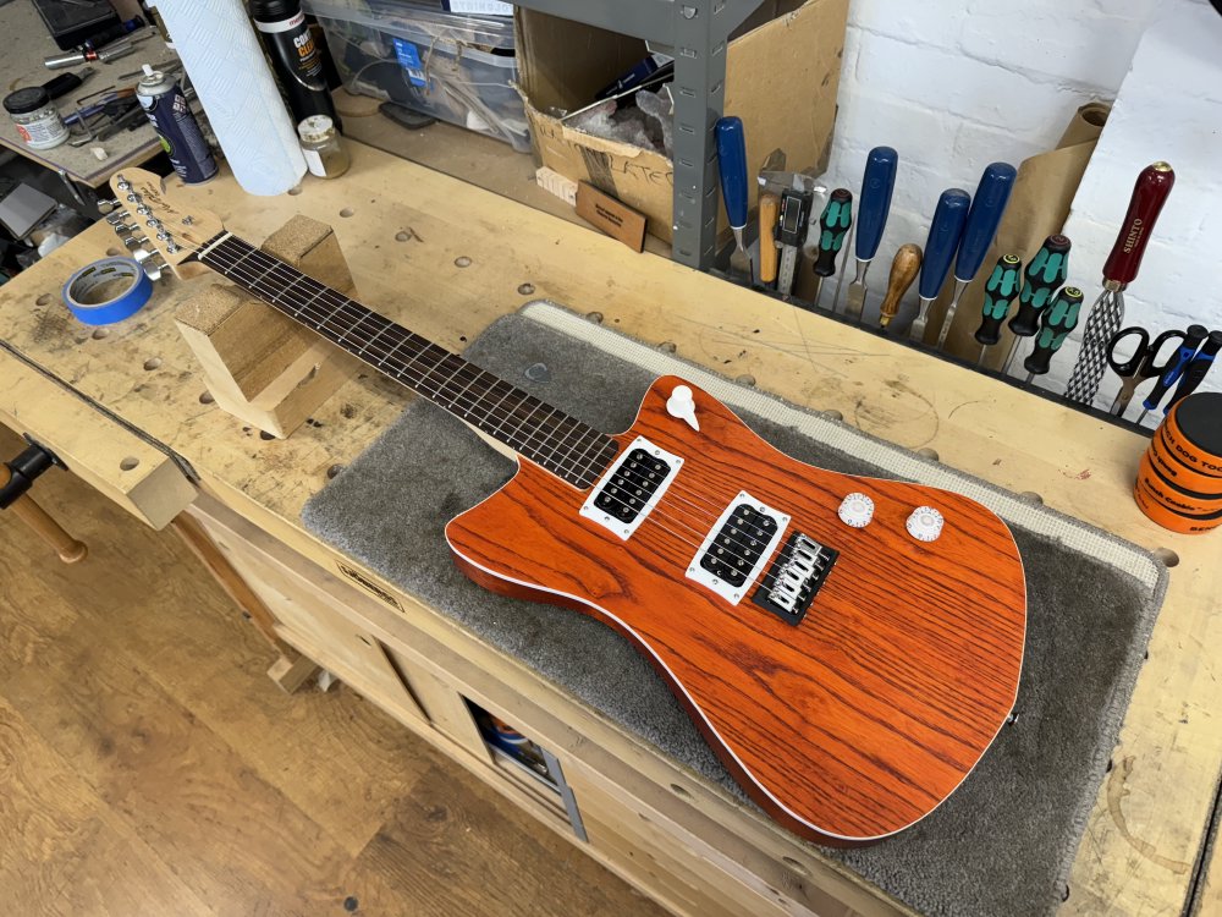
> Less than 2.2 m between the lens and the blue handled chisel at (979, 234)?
yes
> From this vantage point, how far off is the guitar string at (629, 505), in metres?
Roughly 0.901 m.
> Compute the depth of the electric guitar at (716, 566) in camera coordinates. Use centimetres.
I'd say 86.0 cm.
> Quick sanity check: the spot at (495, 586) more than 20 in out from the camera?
yes
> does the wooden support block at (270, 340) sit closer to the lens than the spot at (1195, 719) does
no
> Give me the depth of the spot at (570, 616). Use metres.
I'd say 0.901 m.
